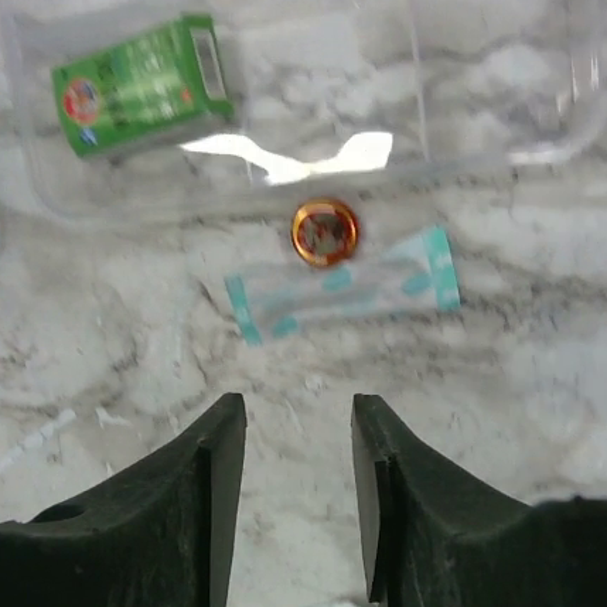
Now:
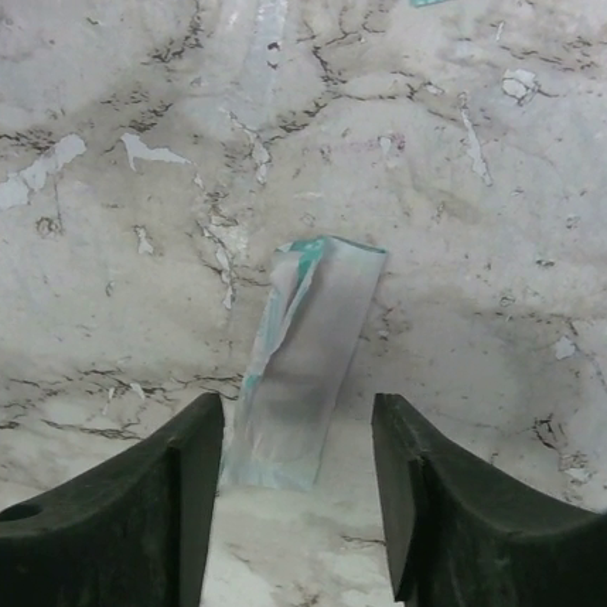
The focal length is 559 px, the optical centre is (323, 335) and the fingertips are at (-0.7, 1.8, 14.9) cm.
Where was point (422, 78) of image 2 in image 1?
[259, 381]
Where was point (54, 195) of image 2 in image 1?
[58, 442]
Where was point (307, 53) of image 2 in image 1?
[195, 368]
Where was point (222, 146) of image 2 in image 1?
[151, 416]
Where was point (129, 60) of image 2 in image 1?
[99, 370]
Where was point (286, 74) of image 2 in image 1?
[184, 378]
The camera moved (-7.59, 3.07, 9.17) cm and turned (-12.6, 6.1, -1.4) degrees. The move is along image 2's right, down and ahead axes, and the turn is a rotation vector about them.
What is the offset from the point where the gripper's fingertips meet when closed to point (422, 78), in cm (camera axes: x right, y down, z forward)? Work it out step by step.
Same point in image 1: (259, 381)
Lens distortion: small
Corrected for the turn = (259, 381) rotated by (12.6, -6.1, 1.4) degrees = (197, 255)
Shift in x = 197 − 422 = -225 px
Pixels from centre = 197 − 323 = -126 px
Depth = (focal length × move right − pixels from centre × move ahead) ÷ shift = (559 × (-7.59) − (-126) × 9.17) ÷ (-225) = (-4242.81 − (-1155.42)) ÷ (-225) = -3087.39 ÷ (-225) = 13.7 cm
Right of the camera = (x − centre x) × depth ÷ focal length = (422 − 323) × 13.7 ÷ 559 = 2.4 cm
Down from the camera = (y − centre y) × depth ÷ focal length = (78 − 335) × 13.7 ÷ 559 = -6.3 cm
Offset = (right, down, depth) − fingertips = (2.4, -6.3, 13.7) − (-0.7, 1.8, 14.9) = (3.1, -8.1, -1.2) cm
Is that point where the fingertips would close? no
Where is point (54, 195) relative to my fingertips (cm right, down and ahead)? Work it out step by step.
Same point in image 1: (58, 442)
Lens distortion: small
Corrected for the turn = (58, 442) rotated by (12.6, -6.1, 1.4) degrees = (-15, 313)
Shift in y = 313 − 195 = 118 px
Pixels from centre = 313 − 335 = -22 px
Depth = (focal length × move down − pixels from centre × move ahead) ÷ shift = (559 × 3.07 − (-22) × 9.17) ÷ 118 = (1716.13 − (-201.74)) ÷ 118 = 1917.87 ÷ 118 = 16.3 cm
Right of the camera = (x − centre x) × depth ÷ focal length = (54 − 323) × 16.3 ÷ 559 = -7.8 cm
Down from the camera = (y − centre y) × depth ÷ focal length = (195 − 335) × 16.3 ÷ 559 = -4.1 cm
Offset = (right, down, depth) − fingertips = (-7.8, -4.1, 16.3) − (-0.7, 1.8, 14.9) = (-7.1, -5.9, 1.4) cm
Is that point where the fingertips would close? no
